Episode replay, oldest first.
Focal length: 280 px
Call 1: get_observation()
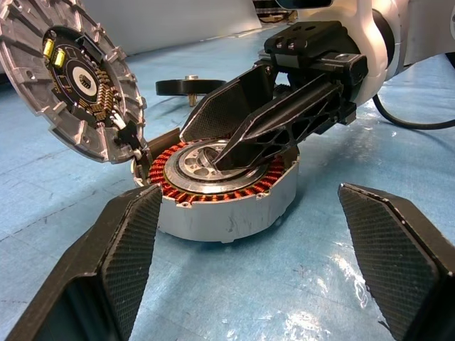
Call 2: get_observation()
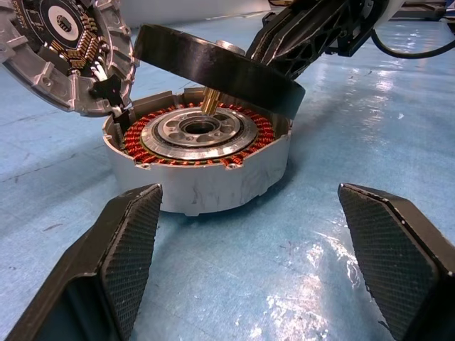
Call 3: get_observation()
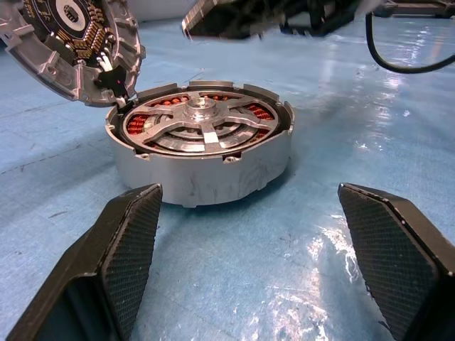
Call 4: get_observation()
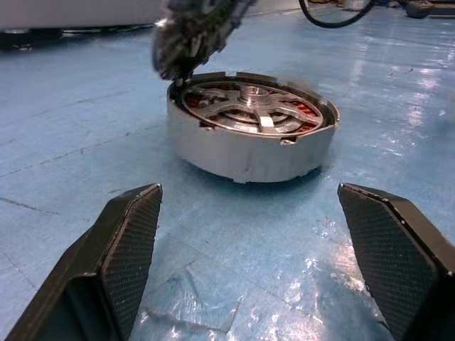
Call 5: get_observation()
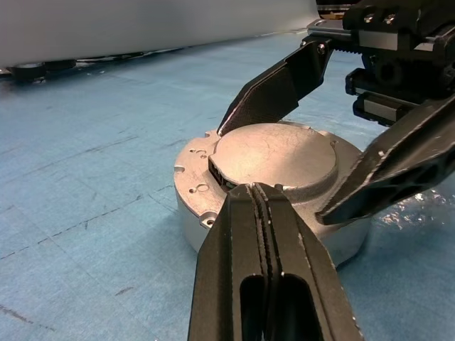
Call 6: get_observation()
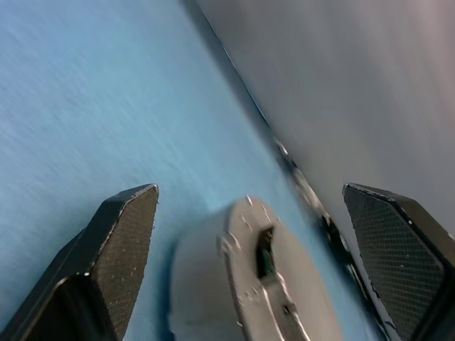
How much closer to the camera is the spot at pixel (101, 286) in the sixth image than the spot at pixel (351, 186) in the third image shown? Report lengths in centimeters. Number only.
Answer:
4.2
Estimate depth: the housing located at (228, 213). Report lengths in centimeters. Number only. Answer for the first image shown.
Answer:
12.8
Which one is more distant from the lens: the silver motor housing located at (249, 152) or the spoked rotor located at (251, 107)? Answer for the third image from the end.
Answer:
spoked rotor
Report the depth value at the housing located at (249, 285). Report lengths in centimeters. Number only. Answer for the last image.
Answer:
10.1
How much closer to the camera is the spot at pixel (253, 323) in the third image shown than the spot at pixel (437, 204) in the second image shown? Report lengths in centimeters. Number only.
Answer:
5.0
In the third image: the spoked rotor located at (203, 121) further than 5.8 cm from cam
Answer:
Yes
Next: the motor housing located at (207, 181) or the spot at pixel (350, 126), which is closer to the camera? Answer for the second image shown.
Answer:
motor housing located at (207, 181)
